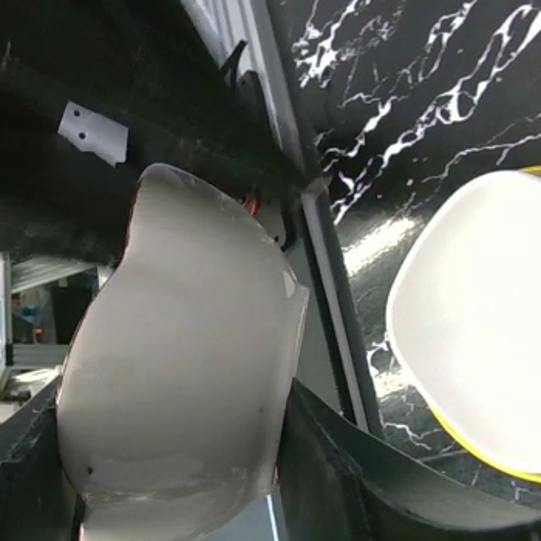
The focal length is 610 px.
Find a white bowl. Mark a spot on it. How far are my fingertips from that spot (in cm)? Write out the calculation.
Where the fingertips would meet: pixel (179, 387), depth ≈ 14.9 cm
White bowl: pixel (183, 359), depth ≈ 11.7 cm
Forward = object depth − fingertip depth = 11.7 − 14.9 = -3.2 cm
Right of the fingertips ≈ 0.1 cm
Down from the fingertips ≈ -1.0 cm
Distance = √(forward² + right² + down²) = √((-3.2)² + 0.1² + (-1.0)²) = 3.4 cm
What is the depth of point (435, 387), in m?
0.259
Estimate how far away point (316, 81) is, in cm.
51.7
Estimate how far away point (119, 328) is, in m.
0.115
